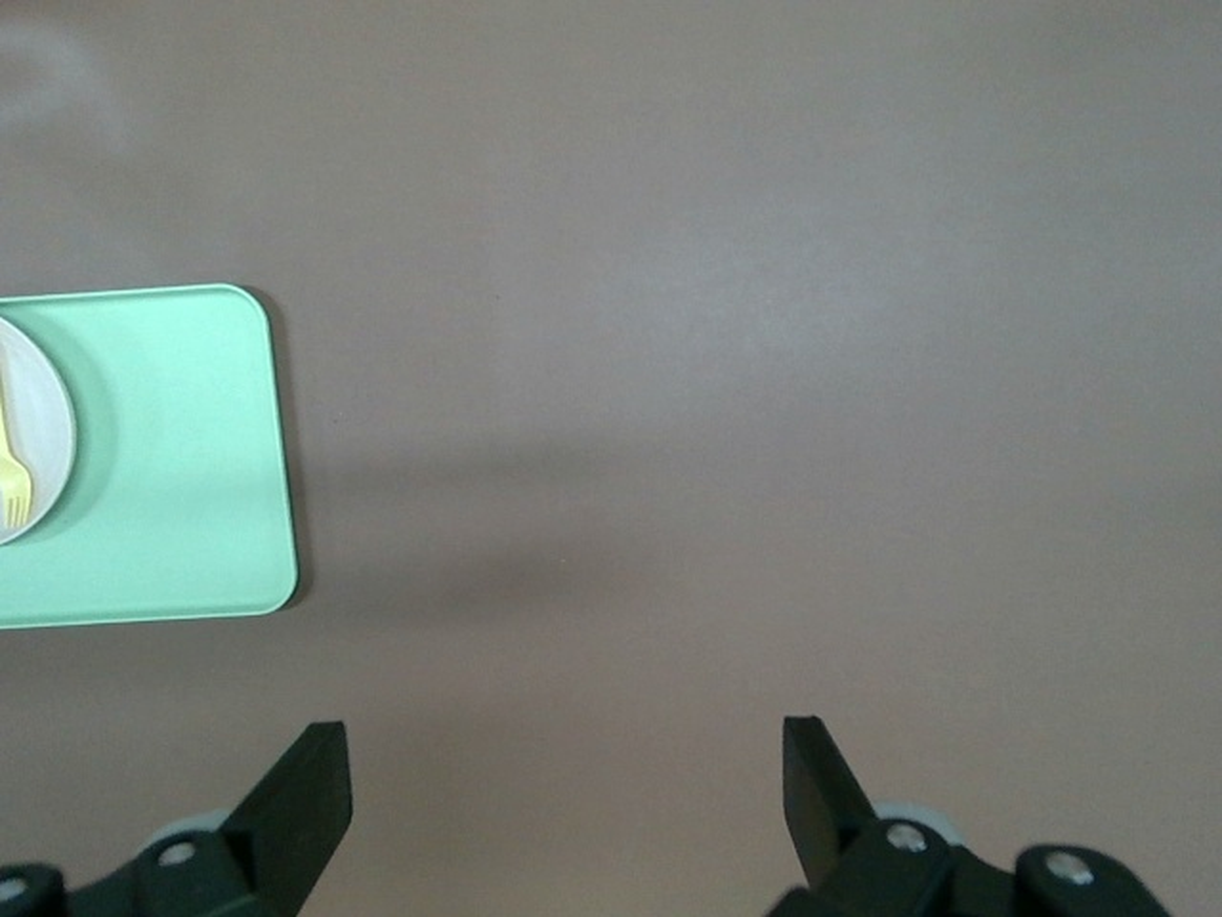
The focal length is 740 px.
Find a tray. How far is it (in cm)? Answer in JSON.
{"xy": [172, 516], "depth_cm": 59.8}
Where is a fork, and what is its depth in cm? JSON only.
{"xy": [14, 476], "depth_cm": 58.8}
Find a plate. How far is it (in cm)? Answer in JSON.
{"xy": [41, 421], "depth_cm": 58.6}
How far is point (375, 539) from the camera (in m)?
0.601
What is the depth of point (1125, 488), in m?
0.584
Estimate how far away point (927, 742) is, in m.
0.613
